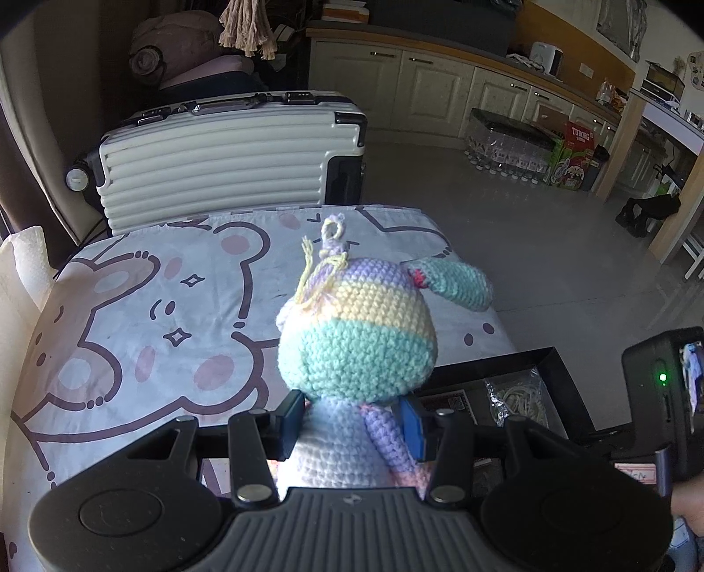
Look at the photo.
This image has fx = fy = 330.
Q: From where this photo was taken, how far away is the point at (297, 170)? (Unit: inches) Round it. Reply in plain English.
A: The point at (297, 170) sits 20 in from the camera.
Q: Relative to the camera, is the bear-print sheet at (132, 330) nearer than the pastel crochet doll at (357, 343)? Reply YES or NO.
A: NO
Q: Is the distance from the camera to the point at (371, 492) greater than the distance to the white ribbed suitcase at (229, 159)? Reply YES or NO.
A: NO
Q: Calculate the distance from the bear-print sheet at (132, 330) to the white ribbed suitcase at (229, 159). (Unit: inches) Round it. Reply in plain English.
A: The estimated distance from the white ribbed suitcase at (229, 159) to the bear-print sheet at (132, 330) is 12 in.
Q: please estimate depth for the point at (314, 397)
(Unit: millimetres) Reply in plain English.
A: The range from the camera to the point at (314, 397) is 118 mm.
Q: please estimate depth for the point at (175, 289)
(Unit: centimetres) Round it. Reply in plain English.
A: The camera is separated from the point at (175, 289) by 40 cm.
